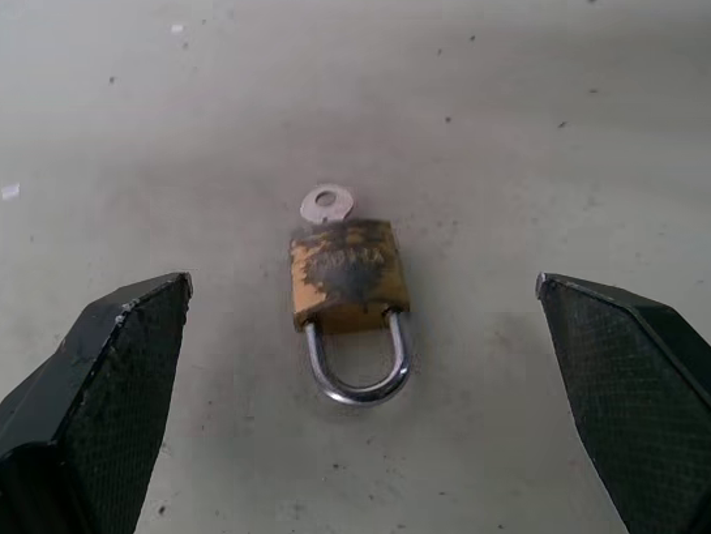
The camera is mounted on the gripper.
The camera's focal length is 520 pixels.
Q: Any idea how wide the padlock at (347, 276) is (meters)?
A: It measures about 0.024 m.
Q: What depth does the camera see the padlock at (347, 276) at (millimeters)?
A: 105 mm, roughly.
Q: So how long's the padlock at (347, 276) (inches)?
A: It measures roughly 1.6 in.
